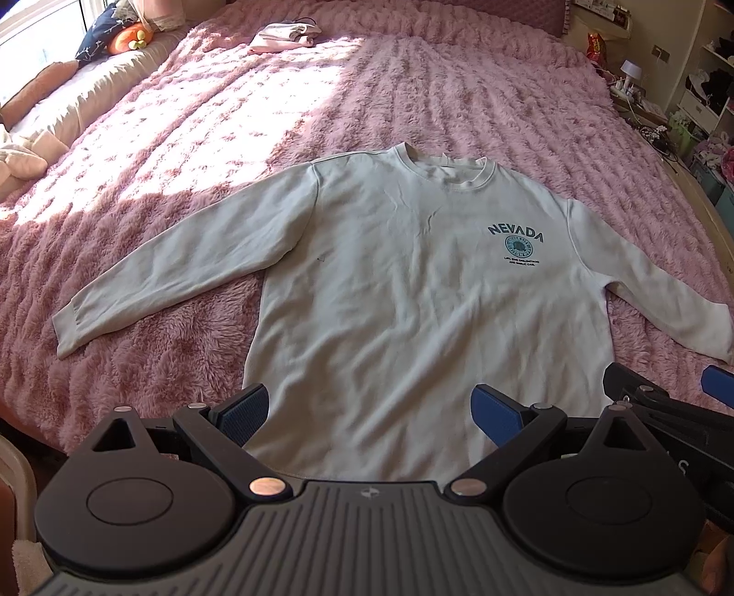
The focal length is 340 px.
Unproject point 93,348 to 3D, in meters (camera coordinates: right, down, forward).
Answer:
(-0.384, 0.060, 0.362)

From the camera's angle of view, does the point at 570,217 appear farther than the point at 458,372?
Yes

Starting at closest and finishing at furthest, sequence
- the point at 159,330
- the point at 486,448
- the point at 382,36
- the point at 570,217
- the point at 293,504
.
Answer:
the point at 293,504 → the point at 486,448 → the point at 159,330 → the point at 570,217 → the point at 382,36

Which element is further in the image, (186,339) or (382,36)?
(382,36)

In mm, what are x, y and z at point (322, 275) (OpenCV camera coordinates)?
(-60, -40, 449)

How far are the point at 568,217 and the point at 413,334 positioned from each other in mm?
383

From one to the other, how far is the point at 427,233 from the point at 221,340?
0.325 meters

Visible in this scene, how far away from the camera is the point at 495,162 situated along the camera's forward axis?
597mm

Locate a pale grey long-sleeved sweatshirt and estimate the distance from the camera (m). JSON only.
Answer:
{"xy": [404, 298], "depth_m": 0.439}

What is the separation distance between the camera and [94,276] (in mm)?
434

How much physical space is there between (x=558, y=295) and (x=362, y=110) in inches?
23.51

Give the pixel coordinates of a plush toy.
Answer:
[123,39]

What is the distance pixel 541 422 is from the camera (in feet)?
0.272

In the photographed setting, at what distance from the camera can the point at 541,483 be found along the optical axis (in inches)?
2.19

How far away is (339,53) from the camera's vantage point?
39.30 inches

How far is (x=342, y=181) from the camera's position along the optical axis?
0.548 meters

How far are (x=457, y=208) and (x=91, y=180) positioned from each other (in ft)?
2.620

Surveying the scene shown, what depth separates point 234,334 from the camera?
0.399 m

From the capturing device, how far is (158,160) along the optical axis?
0.583 meters
